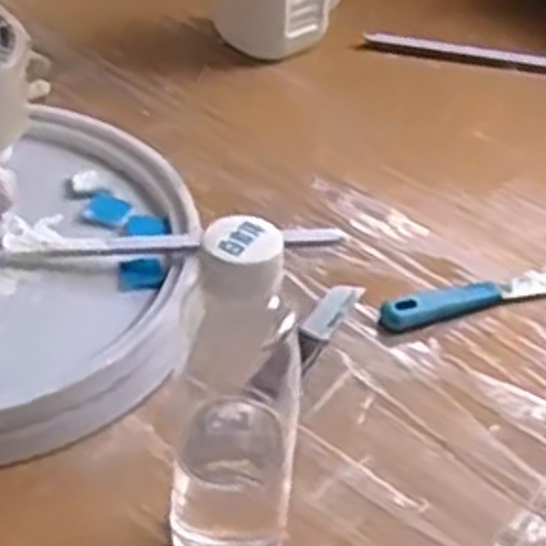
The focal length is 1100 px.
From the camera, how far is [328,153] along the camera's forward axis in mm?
865

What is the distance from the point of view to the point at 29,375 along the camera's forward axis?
584 millimetres

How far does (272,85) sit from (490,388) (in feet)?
1.17

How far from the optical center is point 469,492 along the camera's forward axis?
574mm

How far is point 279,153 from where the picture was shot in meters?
0.85

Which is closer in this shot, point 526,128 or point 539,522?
point 539,522

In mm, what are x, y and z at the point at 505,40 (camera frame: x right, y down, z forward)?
(198, -198, 951)

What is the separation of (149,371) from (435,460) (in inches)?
6.34

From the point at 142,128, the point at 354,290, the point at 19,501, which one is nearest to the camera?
the point at 19,501

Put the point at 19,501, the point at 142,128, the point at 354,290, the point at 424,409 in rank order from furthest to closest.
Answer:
the point at 142,128 → the point at 354,290 → the point at 424,409 → the point at 19,501

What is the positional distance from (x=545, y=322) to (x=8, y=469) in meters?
0.33

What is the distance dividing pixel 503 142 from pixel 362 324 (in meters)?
0.28

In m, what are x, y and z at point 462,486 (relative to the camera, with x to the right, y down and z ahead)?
(0.100, 0.113, 0.577)

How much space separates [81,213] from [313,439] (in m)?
0.22

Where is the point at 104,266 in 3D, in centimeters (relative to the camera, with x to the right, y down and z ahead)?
(-10.0, -0.4, 65.1)

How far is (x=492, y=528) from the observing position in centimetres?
55.4

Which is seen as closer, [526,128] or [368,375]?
[368,375]

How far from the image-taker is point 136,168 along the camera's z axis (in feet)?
2.31

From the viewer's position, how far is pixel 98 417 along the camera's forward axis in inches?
22.88

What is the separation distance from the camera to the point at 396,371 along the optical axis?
0.63 metres

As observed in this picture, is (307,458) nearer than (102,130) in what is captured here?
Yes

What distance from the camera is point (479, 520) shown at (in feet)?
1.83

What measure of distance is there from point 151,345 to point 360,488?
0.437 feet
